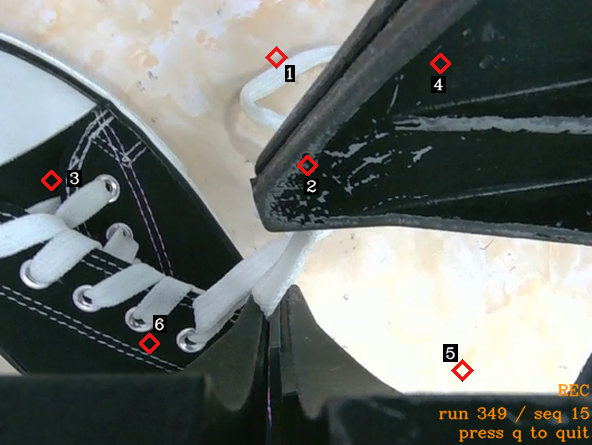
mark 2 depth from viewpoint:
9.5 cm
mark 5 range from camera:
24.4 cm
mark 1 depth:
23.2 cm
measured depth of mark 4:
8.0 cm
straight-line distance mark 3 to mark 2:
9.8 cm
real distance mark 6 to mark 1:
14.7 cm
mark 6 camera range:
15.0 cm
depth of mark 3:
15.1 cm
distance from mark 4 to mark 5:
20.1 cm
